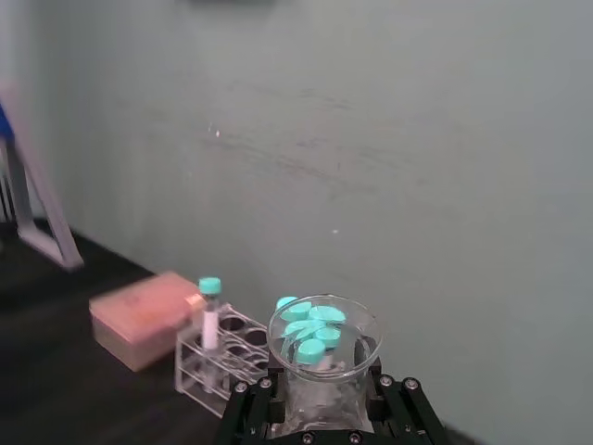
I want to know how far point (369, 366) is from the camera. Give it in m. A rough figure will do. 0.14 meters
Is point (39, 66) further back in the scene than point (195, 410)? Yes
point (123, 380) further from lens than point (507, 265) No
